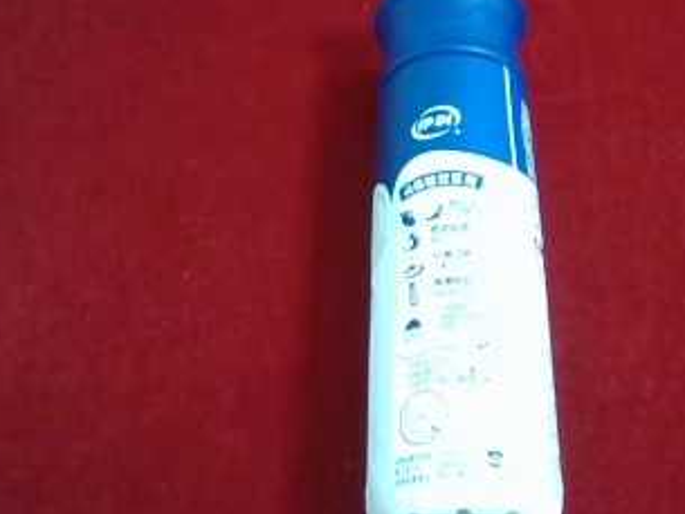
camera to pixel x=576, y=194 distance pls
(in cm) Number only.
42.0
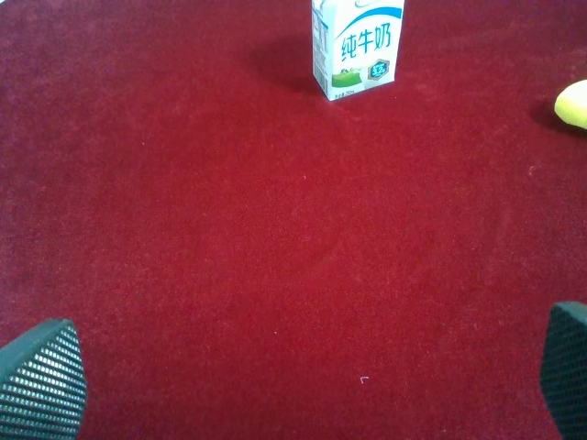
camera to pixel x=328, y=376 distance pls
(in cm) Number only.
35.8
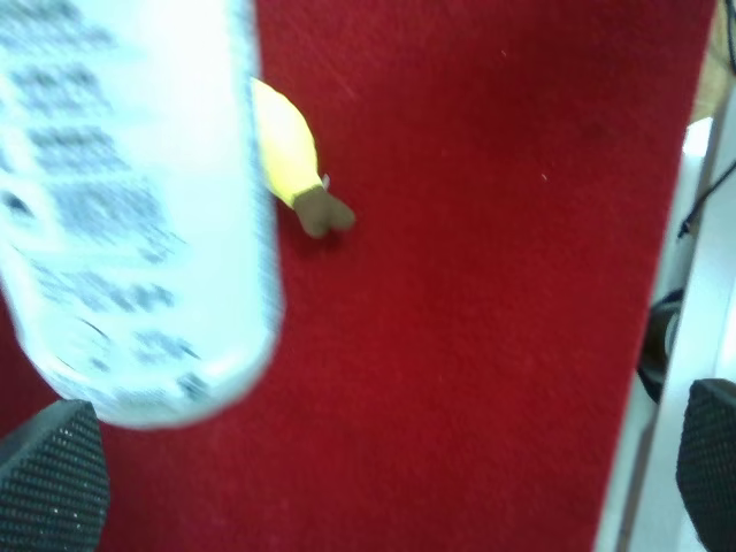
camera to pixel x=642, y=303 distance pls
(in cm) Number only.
37.4
